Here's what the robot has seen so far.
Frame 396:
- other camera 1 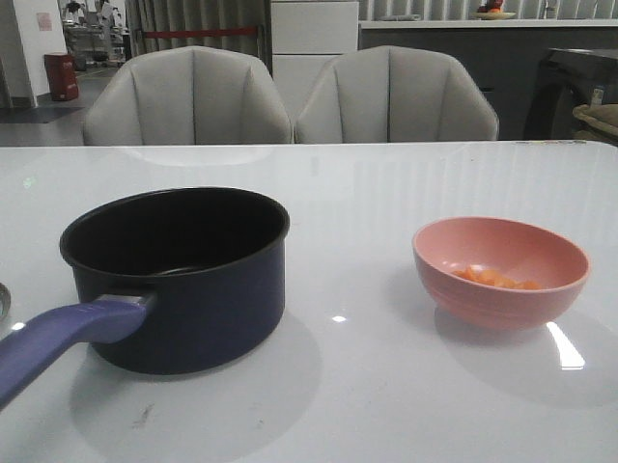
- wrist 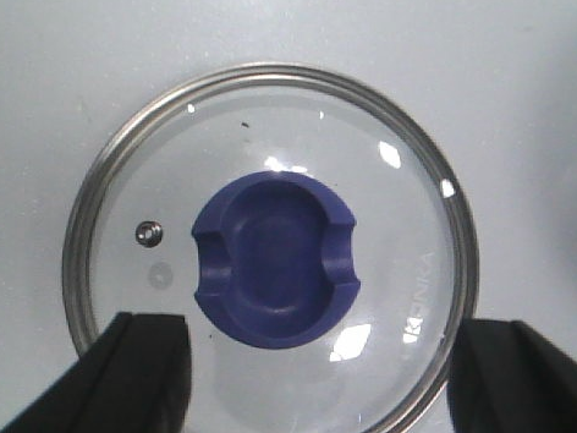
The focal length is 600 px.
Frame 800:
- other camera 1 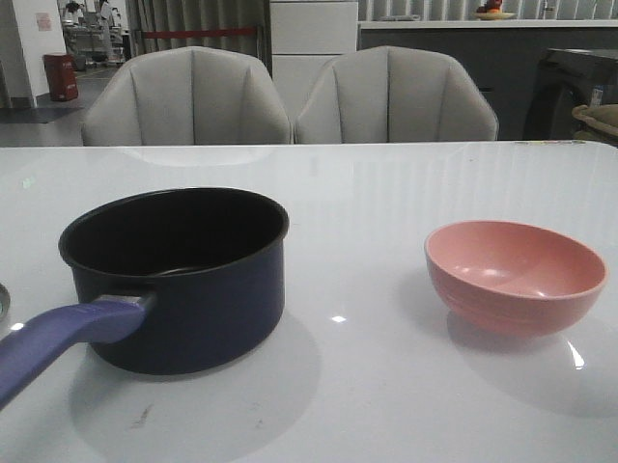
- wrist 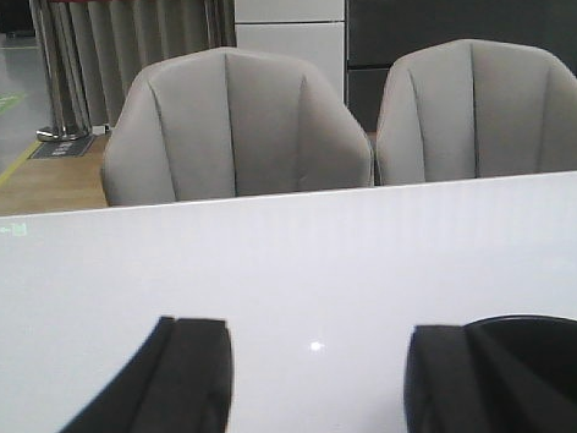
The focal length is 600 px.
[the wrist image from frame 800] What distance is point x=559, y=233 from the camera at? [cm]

75.7 cm

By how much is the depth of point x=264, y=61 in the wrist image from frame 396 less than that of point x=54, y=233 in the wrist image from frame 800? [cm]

53.8 cm

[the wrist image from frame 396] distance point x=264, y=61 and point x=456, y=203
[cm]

10.8 cm

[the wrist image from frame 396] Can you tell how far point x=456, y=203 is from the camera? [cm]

26.6 cm

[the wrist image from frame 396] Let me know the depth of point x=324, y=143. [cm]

27.1 cm

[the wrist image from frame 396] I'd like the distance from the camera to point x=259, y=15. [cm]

27.8 cm

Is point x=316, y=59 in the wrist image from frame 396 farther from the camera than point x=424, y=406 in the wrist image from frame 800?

yep

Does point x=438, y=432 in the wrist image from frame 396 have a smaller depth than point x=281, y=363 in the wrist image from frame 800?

yep

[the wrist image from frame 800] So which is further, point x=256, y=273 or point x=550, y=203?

point x=550, y=203

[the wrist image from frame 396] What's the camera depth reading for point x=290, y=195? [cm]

21.0 cm

